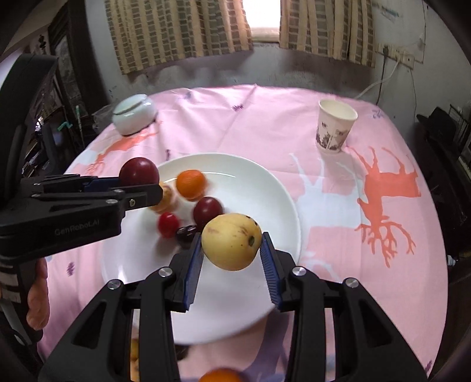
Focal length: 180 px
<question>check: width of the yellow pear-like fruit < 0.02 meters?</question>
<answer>no</answer>
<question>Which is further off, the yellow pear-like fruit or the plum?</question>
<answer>The plum, it's more distant.</answer>
